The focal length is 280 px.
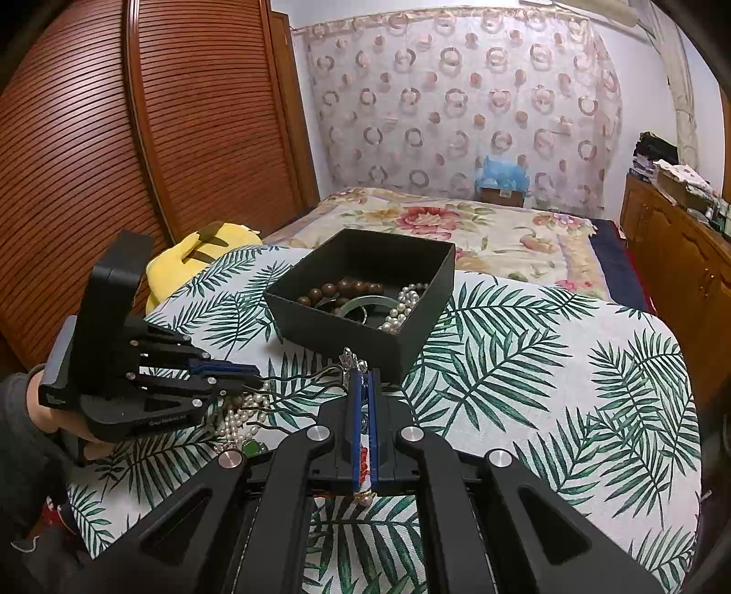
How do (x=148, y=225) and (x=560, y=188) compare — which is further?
(x=560, y=188)

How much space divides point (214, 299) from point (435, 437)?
1.164 ft

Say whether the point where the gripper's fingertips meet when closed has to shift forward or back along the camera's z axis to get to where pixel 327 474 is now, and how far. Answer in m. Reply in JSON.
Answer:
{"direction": "back", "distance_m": 0.062}

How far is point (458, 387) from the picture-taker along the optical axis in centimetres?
19.7

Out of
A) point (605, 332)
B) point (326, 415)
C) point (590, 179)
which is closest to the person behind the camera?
point (326, 415)

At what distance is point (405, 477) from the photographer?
0.066m

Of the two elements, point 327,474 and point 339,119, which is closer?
point 327,474

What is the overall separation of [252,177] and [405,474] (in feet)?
4.105

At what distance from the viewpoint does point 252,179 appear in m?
1.048

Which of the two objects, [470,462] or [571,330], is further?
[571,330]

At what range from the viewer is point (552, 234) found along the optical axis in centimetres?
93.7

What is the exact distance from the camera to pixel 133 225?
0.645 m

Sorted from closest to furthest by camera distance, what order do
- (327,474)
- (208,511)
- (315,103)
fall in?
(208,511) → (327,474) → (315,103)

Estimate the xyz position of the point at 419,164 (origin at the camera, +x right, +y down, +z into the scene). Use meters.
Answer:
(0.411, -1.072, 1.876)

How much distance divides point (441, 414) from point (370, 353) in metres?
0.066

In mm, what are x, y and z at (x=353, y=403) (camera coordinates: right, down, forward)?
(-4, 33, 94)

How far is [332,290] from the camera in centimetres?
26.2

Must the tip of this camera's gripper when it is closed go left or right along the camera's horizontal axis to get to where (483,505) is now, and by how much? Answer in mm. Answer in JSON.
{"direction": "right", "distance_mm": 32}

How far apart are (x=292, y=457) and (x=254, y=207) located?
48.13 inches

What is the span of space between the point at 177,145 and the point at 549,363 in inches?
43.26

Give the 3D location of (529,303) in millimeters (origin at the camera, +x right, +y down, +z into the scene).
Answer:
(166, -5, 248)

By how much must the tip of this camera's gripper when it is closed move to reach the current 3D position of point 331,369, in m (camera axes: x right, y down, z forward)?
(-0.029, 0.014, 0.099)

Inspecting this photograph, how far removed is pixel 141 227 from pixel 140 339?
31.71 inches

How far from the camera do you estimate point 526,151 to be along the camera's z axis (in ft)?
4.861

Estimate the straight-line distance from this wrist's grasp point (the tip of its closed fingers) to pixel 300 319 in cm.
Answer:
11.0

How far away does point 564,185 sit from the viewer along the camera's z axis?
145.2 cm

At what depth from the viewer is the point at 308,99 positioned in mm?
1788
